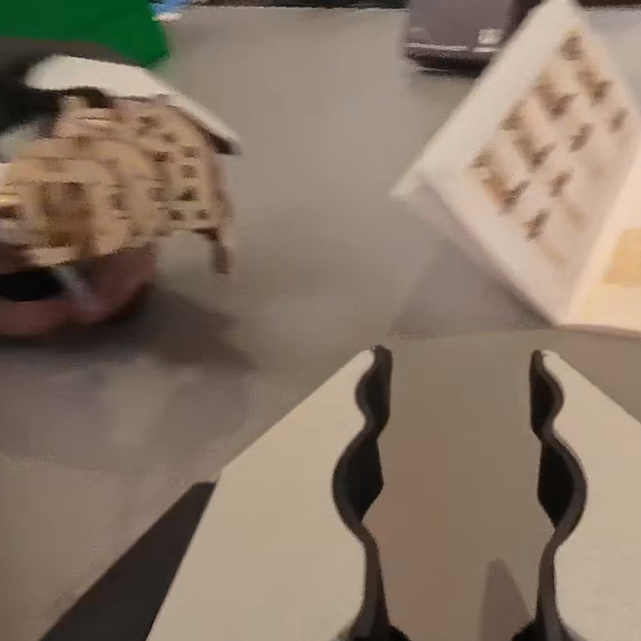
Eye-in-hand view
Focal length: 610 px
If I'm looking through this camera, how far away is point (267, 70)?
23.5in

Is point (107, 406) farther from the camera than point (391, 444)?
yep

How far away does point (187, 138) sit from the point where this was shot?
8.7in

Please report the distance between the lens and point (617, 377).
8.6in

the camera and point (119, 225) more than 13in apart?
nope

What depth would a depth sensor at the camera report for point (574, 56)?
12.2in

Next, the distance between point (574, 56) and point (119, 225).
9.6in

